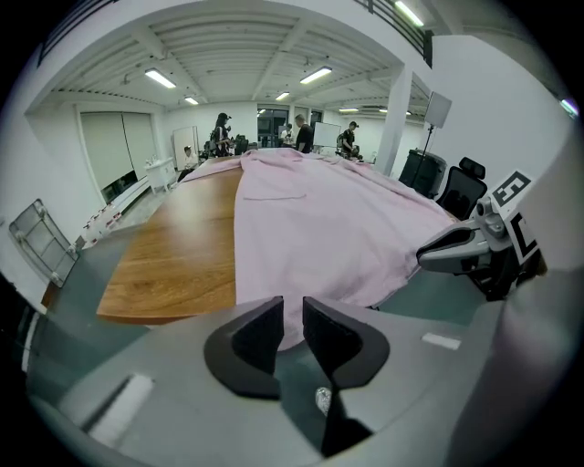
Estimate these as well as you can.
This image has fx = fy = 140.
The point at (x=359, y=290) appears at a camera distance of 6 inches.
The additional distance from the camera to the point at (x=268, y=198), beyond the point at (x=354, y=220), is 2 inches.
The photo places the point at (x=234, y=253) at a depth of 7 inches.
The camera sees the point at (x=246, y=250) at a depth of 7 inches.
